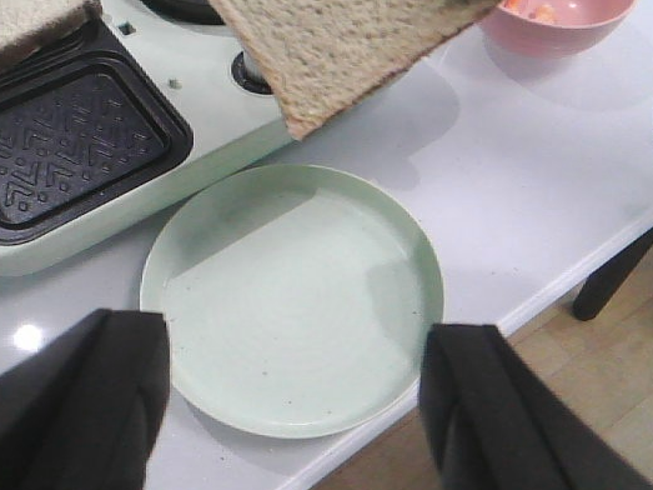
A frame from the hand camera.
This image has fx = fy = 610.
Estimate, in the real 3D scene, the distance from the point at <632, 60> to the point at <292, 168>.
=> 32.0 centimetres
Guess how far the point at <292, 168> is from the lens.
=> 41.8 centimetres
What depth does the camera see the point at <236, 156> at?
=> 39.5 centimetres
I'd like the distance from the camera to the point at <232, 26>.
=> 26.4 centimetres
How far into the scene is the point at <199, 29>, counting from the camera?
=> 43.3 centimetres
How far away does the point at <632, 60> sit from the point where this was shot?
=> 52.7 centimetres
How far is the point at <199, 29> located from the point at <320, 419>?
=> 28.0 centimetres
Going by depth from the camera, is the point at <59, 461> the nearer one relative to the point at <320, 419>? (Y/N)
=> Y
